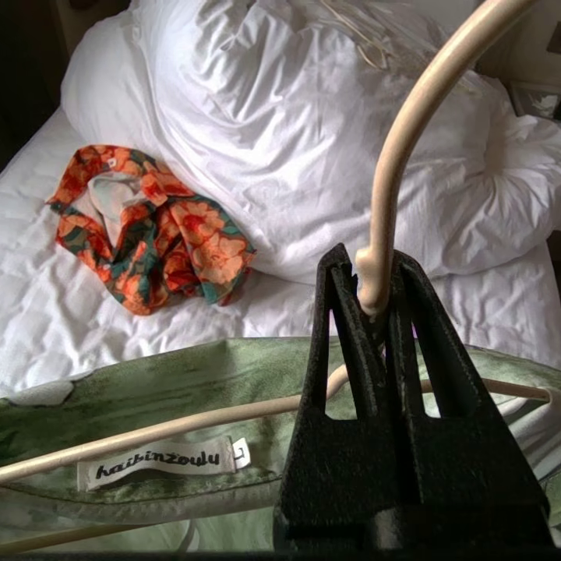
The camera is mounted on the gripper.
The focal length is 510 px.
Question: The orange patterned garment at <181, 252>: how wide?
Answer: 22.9 cm or so.

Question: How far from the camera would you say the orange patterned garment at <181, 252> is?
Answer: Somewhere near 85.1 cm.

